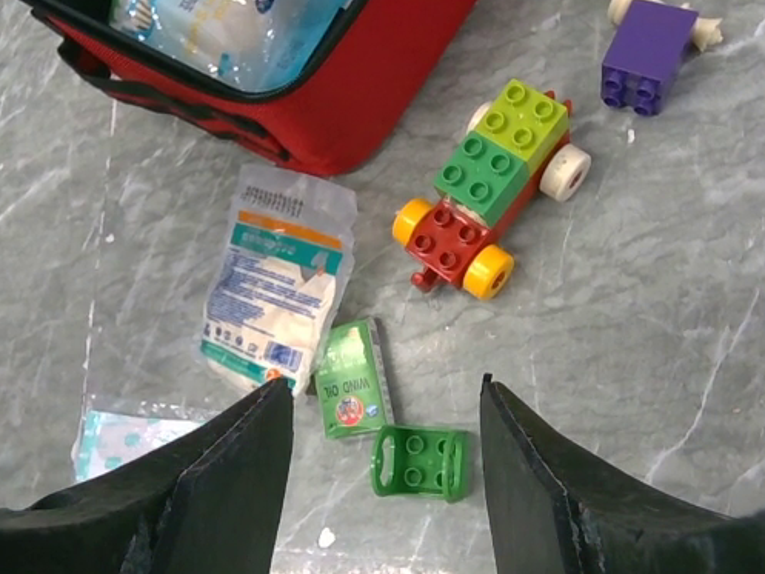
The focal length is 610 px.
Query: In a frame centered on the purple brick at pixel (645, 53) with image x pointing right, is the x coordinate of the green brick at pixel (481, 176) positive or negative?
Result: negative
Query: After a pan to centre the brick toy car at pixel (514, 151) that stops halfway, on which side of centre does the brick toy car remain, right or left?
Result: right
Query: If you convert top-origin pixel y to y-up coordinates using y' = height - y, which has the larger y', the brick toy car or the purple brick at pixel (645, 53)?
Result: the purple brick
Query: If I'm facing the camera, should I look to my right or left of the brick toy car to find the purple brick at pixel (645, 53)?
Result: left
